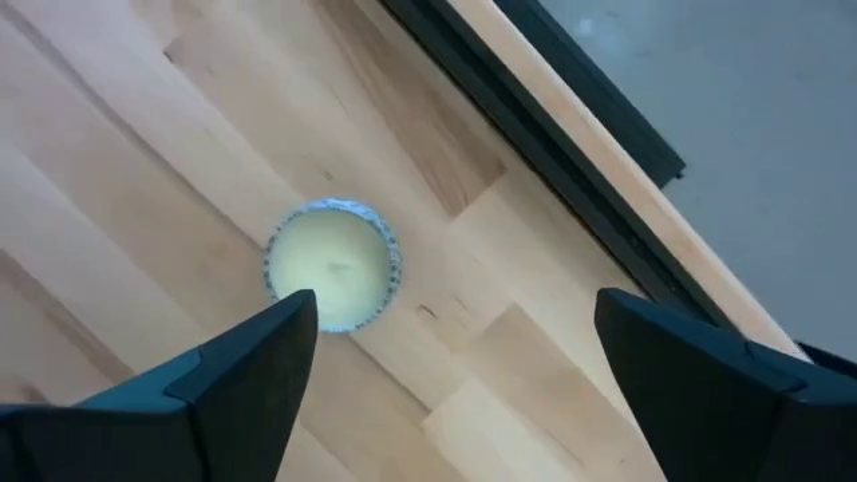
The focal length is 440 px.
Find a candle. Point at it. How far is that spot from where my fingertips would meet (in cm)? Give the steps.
Where the fingertips would meet: pixel (467, 315), depth ≈ 10.9 cm
Candle: pixel (331, 252), depth ≈ 19.9 cm
Forward = object depth − fingertip depth = 19.9 − 10.9 = 9.0 cm
Right of the fingertips ≈ -5.3 cm
Down from the fingertips ≈ -1.3 cm
Straight-line distance = √(forward² + right² + down²) = √(9.0² + (-5.3)² + (-1.3)²) = 10.5 cm
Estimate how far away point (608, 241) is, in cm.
21.7
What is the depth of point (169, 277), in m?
0.228
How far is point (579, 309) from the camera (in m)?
0.234
